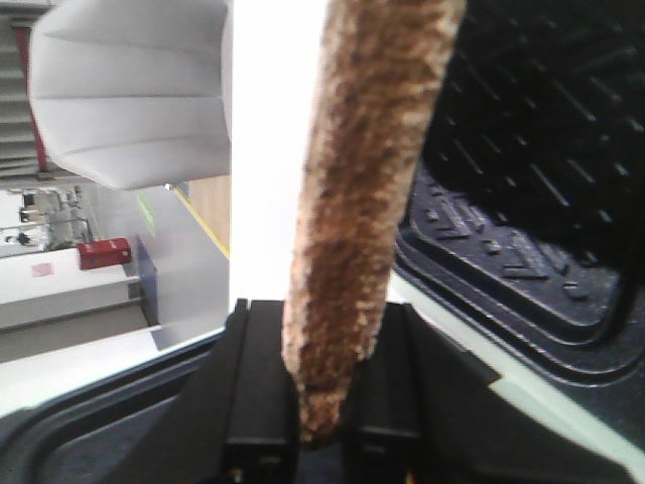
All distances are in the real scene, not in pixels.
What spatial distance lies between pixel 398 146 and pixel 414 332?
41 millimetres

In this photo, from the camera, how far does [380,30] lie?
6.5 cm

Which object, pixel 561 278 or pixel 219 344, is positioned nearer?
pixel 219 344

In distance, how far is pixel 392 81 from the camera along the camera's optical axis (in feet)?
0.221

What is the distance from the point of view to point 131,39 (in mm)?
1210

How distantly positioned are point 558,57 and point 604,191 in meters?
0.041

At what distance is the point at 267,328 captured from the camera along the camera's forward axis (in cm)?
9.9

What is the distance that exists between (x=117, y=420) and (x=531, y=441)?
14.7 centimetres

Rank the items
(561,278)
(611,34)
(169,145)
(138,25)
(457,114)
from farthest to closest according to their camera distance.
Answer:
(169,145), (138,25), (457,114), (561,278), (611,34)

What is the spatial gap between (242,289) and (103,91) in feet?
3.059

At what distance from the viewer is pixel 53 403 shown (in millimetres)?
177

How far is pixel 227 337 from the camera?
0.314 feet

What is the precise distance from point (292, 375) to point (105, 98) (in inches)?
52.83

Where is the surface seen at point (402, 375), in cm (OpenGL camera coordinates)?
(1.4, -2.8, -8.8)

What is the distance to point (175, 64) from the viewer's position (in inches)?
50.70

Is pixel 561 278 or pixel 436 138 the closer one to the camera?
pixel 561 278

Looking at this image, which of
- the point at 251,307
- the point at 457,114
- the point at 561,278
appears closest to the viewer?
the point at 251,307

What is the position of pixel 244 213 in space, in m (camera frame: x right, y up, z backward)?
(-0.084, 0.007, -0.525)

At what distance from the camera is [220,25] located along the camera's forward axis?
1.274 m

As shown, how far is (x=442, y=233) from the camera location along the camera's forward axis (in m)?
0.192

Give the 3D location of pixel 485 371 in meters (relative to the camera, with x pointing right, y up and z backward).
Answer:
(0.058, -0.054, -0.177)

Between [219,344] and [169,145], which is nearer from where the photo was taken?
[219,344]
